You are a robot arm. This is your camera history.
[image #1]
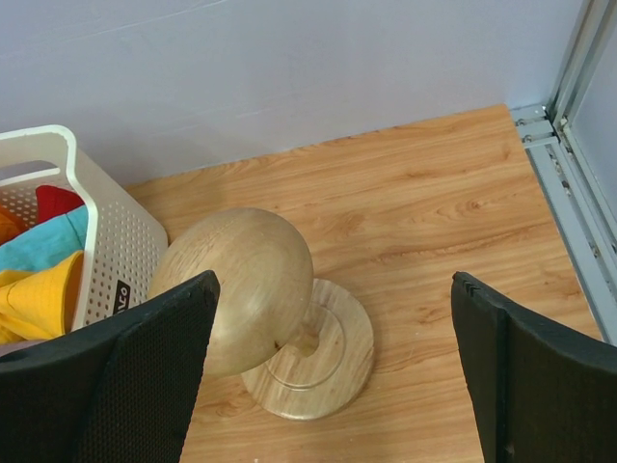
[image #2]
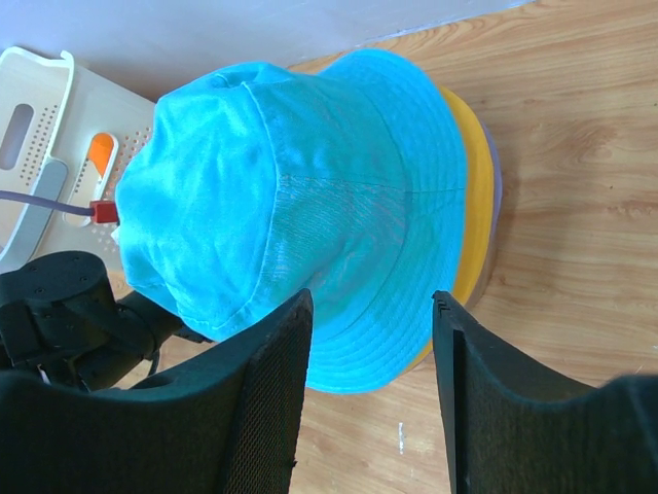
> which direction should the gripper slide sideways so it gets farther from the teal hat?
right
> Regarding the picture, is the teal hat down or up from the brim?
up
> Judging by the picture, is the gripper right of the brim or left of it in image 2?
right
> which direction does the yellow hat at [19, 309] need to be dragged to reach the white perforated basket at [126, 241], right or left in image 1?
right
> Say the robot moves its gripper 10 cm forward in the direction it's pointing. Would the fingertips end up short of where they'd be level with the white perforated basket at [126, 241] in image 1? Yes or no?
yes
